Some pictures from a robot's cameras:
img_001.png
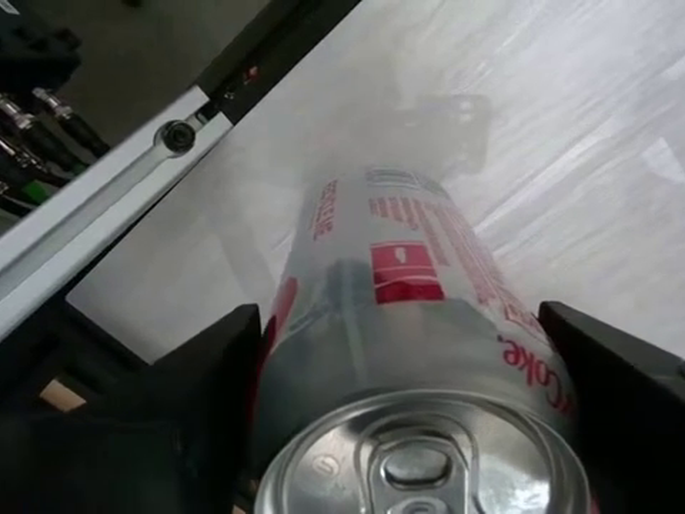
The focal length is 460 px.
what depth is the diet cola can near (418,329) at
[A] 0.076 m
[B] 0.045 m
[A] 0.076 m

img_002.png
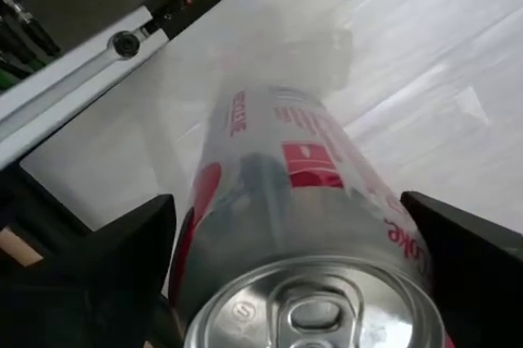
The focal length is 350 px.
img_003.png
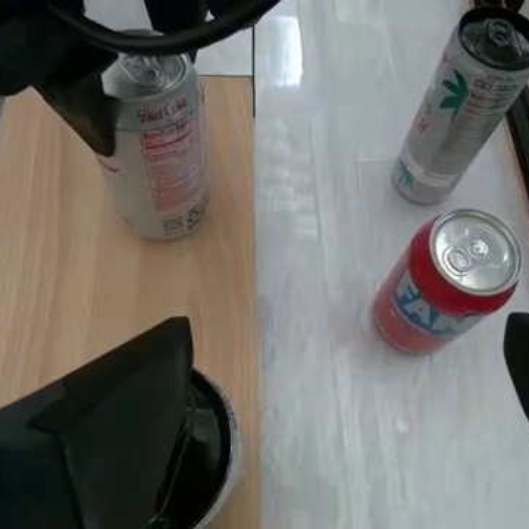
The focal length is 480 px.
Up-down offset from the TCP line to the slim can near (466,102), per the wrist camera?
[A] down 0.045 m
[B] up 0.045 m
[B] up 0.045 m

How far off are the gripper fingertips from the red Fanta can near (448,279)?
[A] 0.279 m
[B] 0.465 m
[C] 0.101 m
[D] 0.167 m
[D] 0.167 m

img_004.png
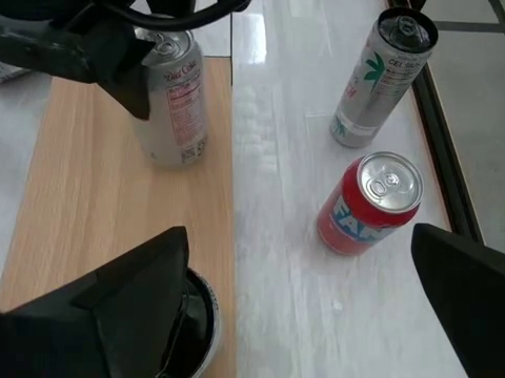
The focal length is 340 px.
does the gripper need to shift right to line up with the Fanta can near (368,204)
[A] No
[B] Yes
[B] Yes

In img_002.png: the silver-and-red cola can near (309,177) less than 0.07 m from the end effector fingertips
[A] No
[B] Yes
[B] Yes

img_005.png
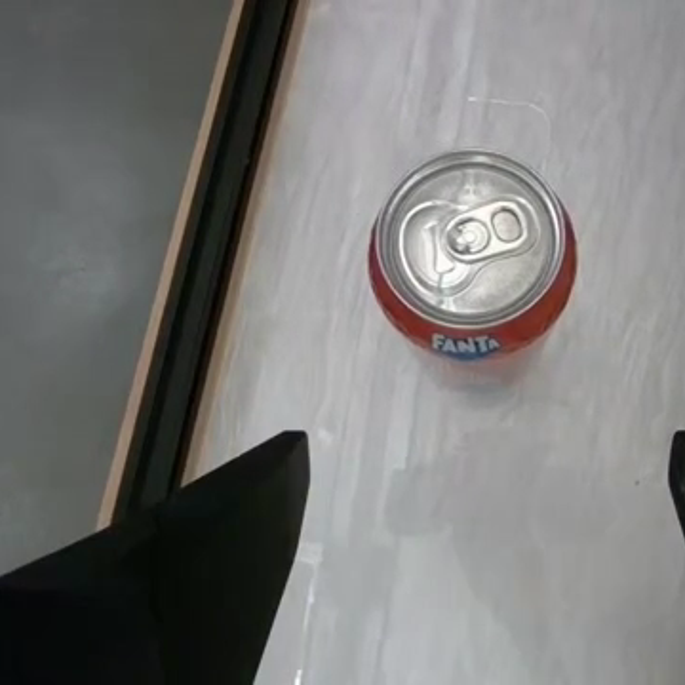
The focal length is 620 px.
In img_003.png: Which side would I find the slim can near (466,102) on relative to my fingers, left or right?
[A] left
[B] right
[B] right

